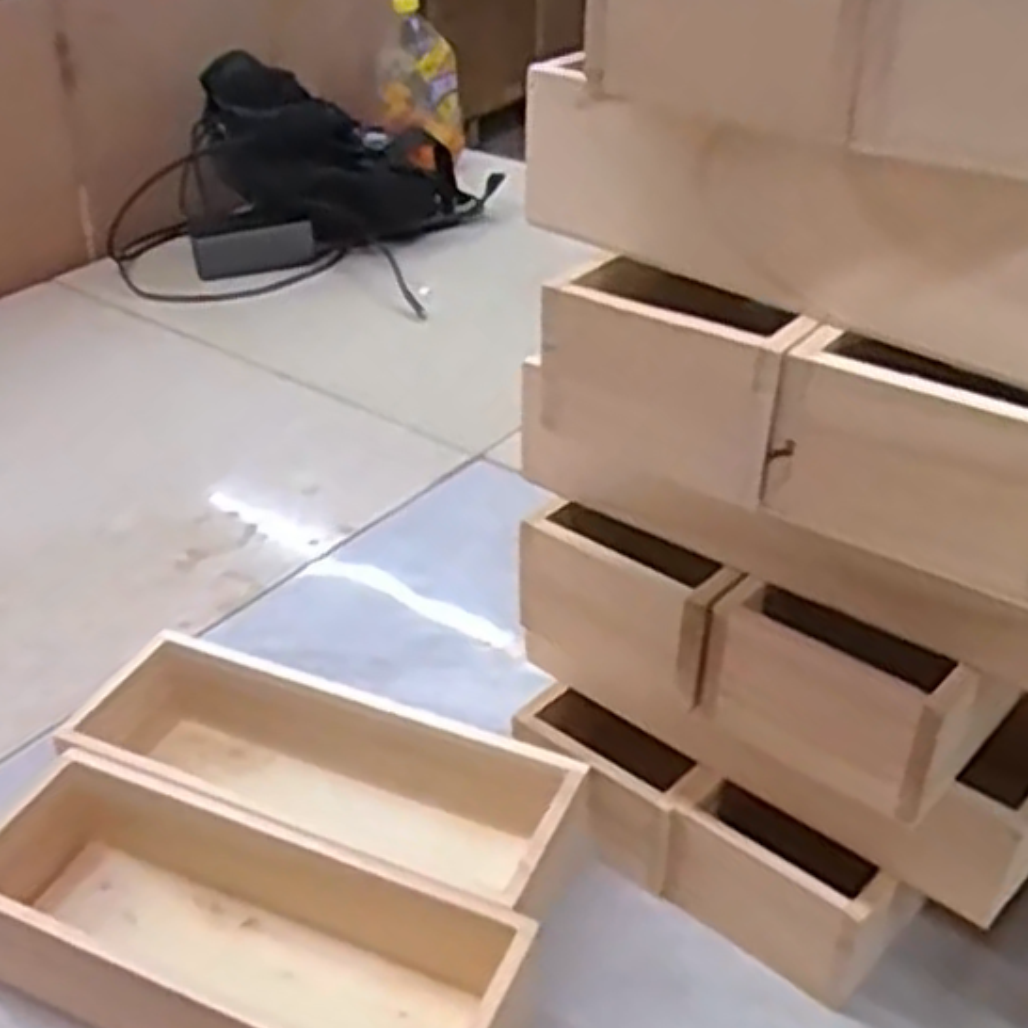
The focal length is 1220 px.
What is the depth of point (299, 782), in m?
0.62
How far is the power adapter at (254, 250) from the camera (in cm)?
132.5
